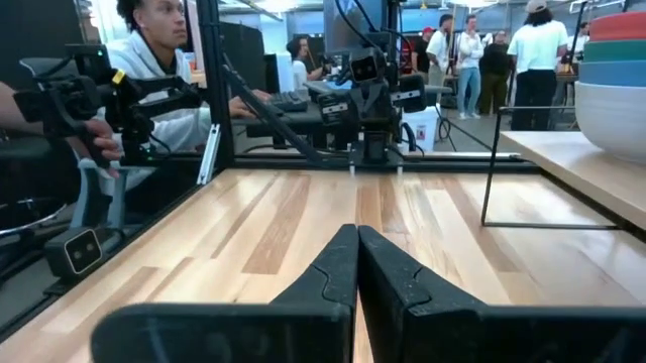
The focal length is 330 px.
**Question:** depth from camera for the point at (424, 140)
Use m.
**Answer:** 3.167 meters

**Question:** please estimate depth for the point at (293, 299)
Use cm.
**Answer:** 6.0 centimeters

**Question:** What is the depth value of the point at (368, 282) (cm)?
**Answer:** 8.5 centimeters

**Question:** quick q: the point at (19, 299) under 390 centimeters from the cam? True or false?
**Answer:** true

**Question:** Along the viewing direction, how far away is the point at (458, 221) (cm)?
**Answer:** 52.9 centimeters

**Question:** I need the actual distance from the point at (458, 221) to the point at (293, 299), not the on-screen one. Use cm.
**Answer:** 51.9 centimeters

